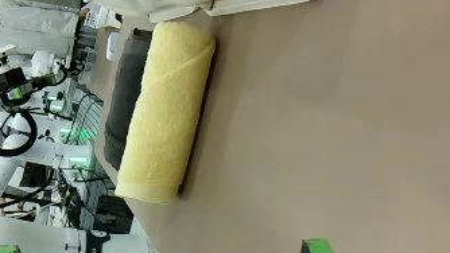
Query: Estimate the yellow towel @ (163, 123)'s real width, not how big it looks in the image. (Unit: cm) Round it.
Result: 7 cm wide.
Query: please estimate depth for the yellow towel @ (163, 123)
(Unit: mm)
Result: 556 mm from the camera.
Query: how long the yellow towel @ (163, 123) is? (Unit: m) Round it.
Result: Maybe 0.21 m.
